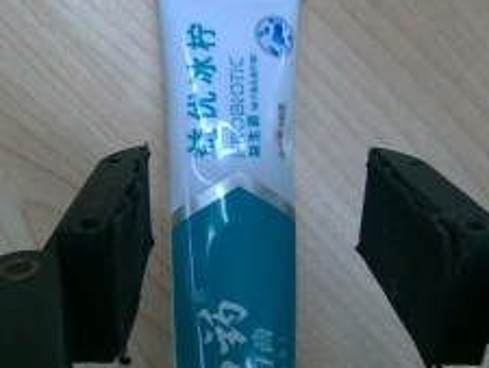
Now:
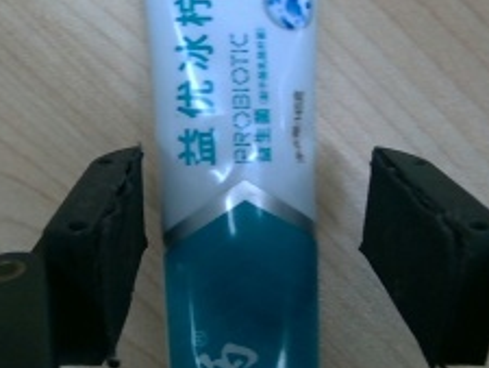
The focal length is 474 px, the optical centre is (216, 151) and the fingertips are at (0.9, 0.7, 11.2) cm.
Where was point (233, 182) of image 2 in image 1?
[230, 172]
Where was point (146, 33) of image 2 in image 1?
[161, 55]
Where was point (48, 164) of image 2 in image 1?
[76, 158]
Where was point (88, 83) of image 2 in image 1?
[111, 94]
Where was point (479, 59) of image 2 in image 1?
[423, 86]
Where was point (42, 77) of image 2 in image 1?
[74, 87]
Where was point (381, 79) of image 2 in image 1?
[346, 98]
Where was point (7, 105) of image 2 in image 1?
[44, 109]
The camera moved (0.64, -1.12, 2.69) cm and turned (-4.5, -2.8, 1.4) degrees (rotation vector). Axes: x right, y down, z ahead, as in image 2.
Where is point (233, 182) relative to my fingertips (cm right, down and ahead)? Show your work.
Same point in image 1: (230, 172)
Lens distortion: small
With the camera's turn undone = (230, 172) rotated by (4.5, 2.8, -1.4) degrees = (253, 134)
Parallax in y = 134 − 182 = -48 px
Pixels from centre = 134 − 151 = -17 px
Depth = (focal length × move down − pixels from centre × move ahead) ÷ parallax = (474 × (-1.12) − (-17) × 2.69) ÷ (-48) = (-530.88 − (-45.73)) ÷ (-48) = -485.15 ÷ (-48) = 10.1 cm
Right of the camera = (x − centre x) × depth ÷ focal length = (233 − 216) × 10.1 ÷ 474 = 0.4 cm
Down from the camera = (y − centre y) × depth ÷ focal length = (182 − 151) × 10.1 ÷ 474 = 0.7 cm
Offset = (right, down, depth) − fingertips = (0.4, 0.7, 10.1) − (0.9, 0.7, 11.2) = (-0.5, 0.0, -1.1) cm
Is that point where the fingertips would close? yes
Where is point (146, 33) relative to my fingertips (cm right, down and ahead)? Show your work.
Same point in image 1: (161, 55)
Lens distortion: small
With the camera's turn undone = (161, 55) rotated by (4.5, 2.8, -1.4) degrees = (181, 17)
Parallax in x = 181 − 146 = 35 px
Pixels from centre = 181 − 216 = -35 px
Depth = (focal length × move right − pixels from centre × move ahead) ÷ parallax = (474 × 0.64 − (-35) × 2.69) ÷ 35 = (303.36 − (-94.15)) ÷ 35 = 397.51 ÷ 35 = 11.4 cm
Right of the camera = (x − centre x) × depth ÷ focal length = (146 − 216) × 11.4 ÷ 474 = -1.7 cm
Down from the camera = (y − centre y) × depth ÷ focal length = (33 − 151) × 11.4 ÷ 474 = -2.8 cm
Offset = (right, down, depth) − fingertips = (-1.7, -2.8, 11.4) − (0.9, 0.7, 11.2) = (-2.6, -3.5, 0.2) cm
Is that point where the fingertips would close? no
